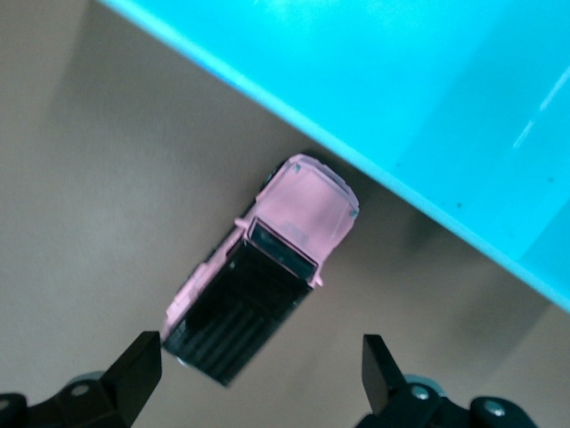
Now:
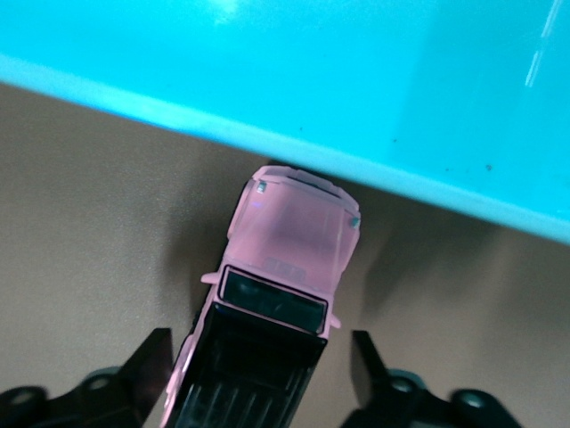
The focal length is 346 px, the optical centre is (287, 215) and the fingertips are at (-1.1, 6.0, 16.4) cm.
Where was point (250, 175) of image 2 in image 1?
[287, 157]
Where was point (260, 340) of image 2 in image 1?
[269, 274]
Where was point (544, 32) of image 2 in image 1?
[542, 105]
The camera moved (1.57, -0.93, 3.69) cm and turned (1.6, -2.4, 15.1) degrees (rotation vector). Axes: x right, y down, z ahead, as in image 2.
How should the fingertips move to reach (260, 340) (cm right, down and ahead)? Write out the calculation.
Same point in image 1: (269, 274)
Lens distortion: small
Without the rotation = (269, 274) rotated by (-1.6, 2.4, -15.1) degrees = (301, 285)
Shift in y = 285 − 340 = -55 px
Pixels from centre = 285 − 215 = 70 px
Depth = (focal length × move down − pixels from centre × move ahead) ÷ shift = (346 × (-0.93) − 70 × 3.69) ÷ (-55) = (-321.78 − 258.3) ÷ (-55) = -580.08 ÷ (-55) = 10.5 cm
Right of the camera = (x − centre x) × depth ÷ focal length = (260 − 287) × 10.5 ÷ 346 = -0.8 cm
Down from the camera = (y − centre y) × depth ÷ focal length = (340 − 215) × 10.5 ÷ 346 = 3.8 cm
From the fingertips = (right, down, depth) − fingertips = (-0.8, 3.8, 10.5) − (-1.1, 6.0, 16.4) = (0.3, -2.2, -5.9) cm
Between the fingers? no
